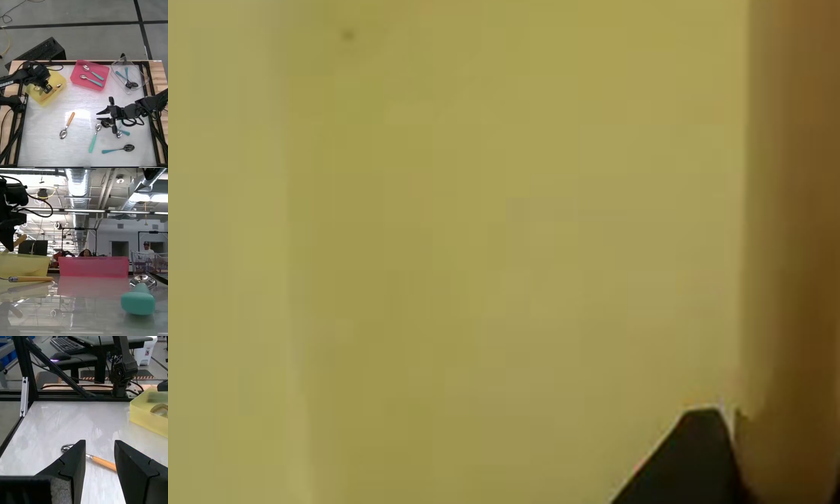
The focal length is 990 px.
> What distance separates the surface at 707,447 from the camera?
Approximately 9.3 cm.
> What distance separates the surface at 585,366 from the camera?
Approximately 18.4 cm.
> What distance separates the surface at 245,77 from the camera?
Approximately 20.5 cm.
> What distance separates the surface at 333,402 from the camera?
Approximately 19.5 cm.
